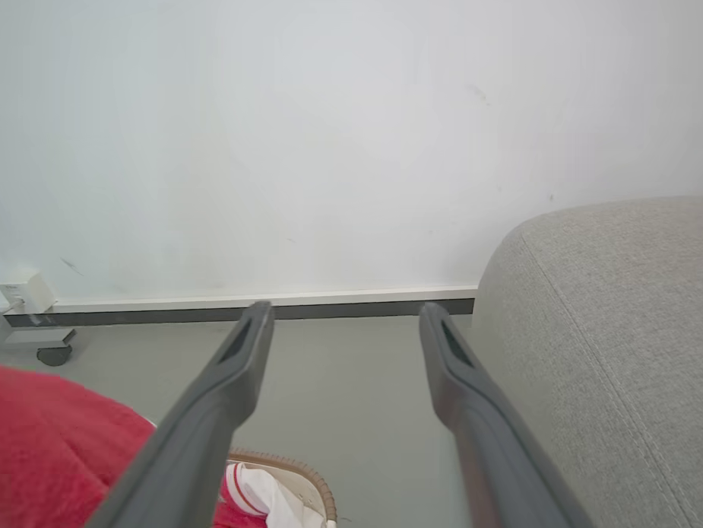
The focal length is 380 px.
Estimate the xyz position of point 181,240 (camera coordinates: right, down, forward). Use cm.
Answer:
(-35.7, -4.9, 77.7)

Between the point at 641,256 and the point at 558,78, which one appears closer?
the point at 641,256

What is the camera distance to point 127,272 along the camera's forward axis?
2.746 feet

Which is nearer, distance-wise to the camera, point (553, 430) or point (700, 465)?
point (700, 465)

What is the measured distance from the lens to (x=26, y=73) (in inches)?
24.97

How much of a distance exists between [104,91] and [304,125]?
0.349m

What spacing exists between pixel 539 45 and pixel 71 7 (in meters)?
0.713

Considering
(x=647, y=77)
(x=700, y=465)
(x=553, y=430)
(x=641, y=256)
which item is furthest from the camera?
(x=647, y=77)

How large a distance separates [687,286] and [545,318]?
10.1cm

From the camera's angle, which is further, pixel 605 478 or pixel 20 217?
pixel 20 217

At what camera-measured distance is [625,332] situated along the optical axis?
0.256 meters

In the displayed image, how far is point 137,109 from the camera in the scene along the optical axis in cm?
64.9

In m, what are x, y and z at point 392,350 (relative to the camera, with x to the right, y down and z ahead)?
(0.081, 0.173, 0.736)

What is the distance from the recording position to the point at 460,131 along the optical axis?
614mm

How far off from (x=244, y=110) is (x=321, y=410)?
525mm

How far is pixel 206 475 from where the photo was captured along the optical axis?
64mm

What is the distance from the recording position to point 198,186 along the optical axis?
71.1cm

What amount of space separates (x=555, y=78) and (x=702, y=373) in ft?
1.642

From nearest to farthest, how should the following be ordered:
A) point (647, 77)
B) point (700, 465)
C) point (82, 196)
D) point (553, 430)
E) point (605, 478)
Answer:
point (700, 465)
point (605, 478)
point (553, 430)
point (647, 77)
point (82, 196)

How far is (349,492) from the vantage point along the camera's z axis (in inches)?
19.77

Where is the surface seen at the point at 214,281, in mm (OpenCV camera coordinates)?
(-306, 38, 824)

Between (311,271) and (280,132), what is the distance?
0.923 ft

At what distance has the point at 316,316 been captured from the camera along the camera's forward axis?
84.1 cm
